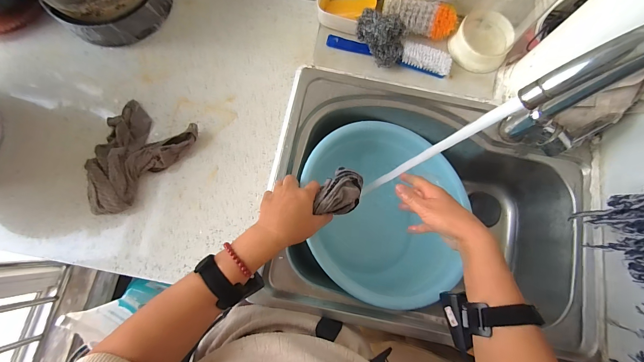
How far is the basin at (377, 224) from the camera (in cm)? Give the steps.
Opposite edges: (382, 121), (383, 308)
True size across the line of sight ~ 37.2 cm
Apparent size = sqrt((383 - 382)**2 + (308 - 121)**2) = 187 px
Focal length ~ 290 px
Distance from the camera = focal length * true size / apparent size = 290 * 37.2 / 187 = 57.7 cm
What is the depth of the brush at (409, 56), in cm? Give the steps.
Opposite edges: (328, 34), (450, 68)
True size across the line of sight ~ 23.5 cm
Apparent size = sqrt((450 - 328)**2 + (68 - 34)**2) = 127 px
Distance from the camera = focal length * true size / apparent size = 290 * 23.5 / 127 = 53.7 cm
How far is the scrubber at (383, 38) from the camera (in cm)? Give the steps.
Opposite edges: (379, 11), (380, 66)
True size across the line of sight ~ 10.0 cm
Apparent size = sqrt((380 - 379)**2 + (66 - 11)**2) = 55 px
Distance from the camera = focal length * true size / apparent size = 290 * 10.0 / 55 = 52.7 cm
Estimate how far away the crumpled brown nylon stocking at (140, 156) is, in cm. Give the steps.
Opposite edges: (96, 215), (192, 122)
True size across the line of sight ~ 22.2 cm
Apparent size = sqrt((192 - 96)**2 + (215 - 122)**2) = 134 px
Distance from the camera = focal length * true size / apparent size = 290 * 22.2 / 134 = 48.0 cm
